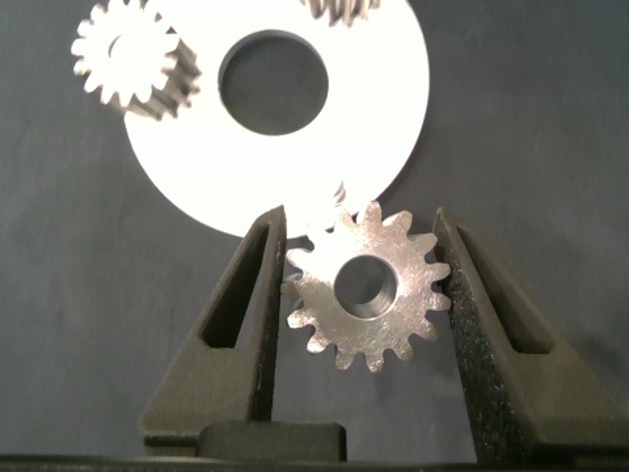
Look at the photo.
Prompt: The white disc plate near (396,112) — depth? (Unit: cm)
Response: About 19.5 cm from the camera.

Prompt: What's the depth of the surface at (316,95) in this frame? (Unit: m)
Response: That's 0.200 m.

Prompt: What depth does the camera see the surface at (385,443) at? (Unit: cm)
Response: It's roughly 19.8 cm from the lens.

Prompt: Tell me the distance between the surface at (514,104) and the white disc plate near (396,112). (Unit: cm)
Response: About 5.7 cm.

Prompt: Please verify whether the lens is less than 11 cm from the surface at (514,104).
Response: no

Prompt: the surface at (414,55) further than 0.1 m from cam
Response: yes

